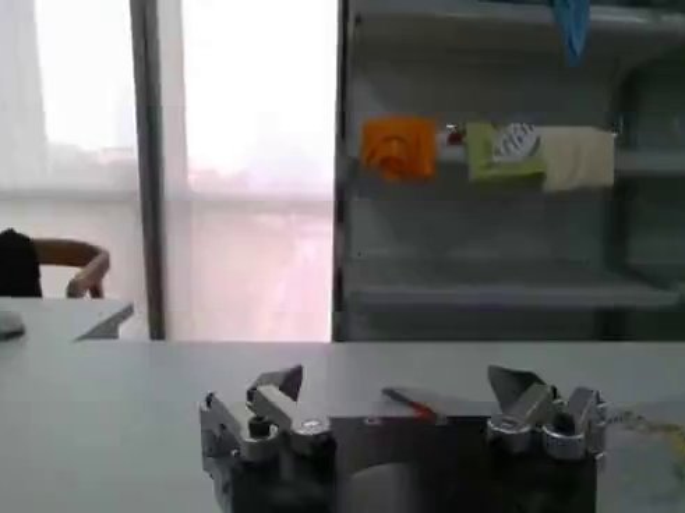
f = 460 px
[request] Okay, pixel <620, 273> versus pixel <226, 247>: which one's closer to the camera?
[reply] Pixel <620, 273>
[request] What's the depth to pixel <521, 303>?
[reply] 1.14 metres
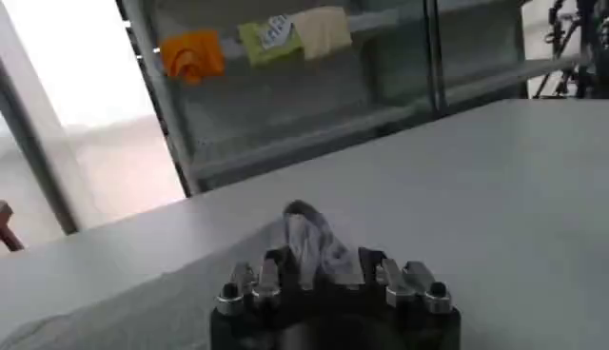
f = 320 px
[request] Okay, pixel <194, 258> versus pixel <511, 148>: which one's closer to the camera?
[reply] Pixel <194, 258>
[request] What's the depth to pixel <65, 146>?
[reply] 1.46 metres
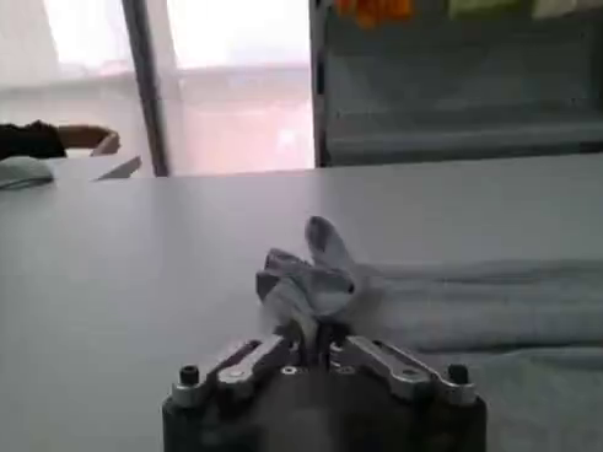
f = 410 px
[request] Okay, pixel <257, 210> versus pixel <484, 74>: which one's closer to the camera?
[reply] Pixel <257, 210>
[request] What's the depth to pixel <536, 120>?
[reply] 1.15 metres
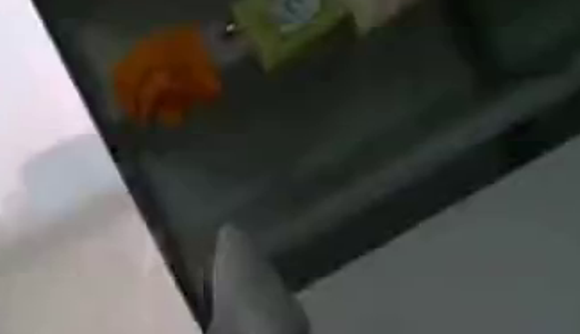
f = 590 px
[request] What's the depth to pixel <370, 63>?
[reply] 1.54 metres
